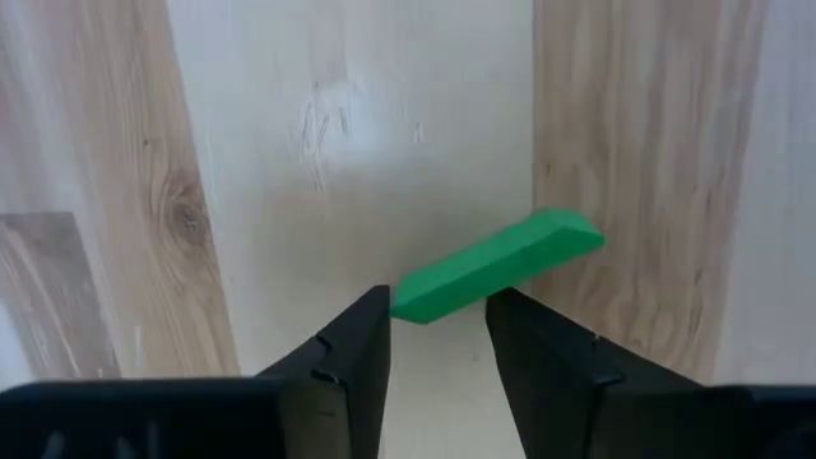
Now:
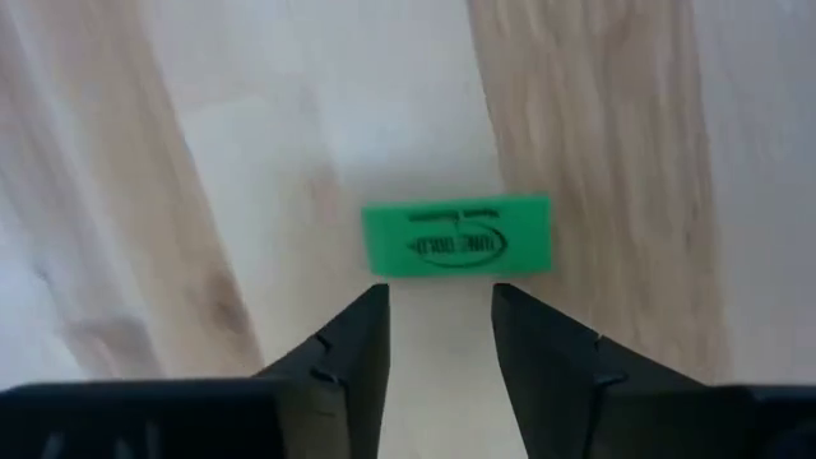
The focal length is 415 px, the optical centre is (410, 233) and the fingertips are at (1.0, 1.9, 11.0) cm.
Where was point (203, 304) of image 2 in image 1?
[157, 204]
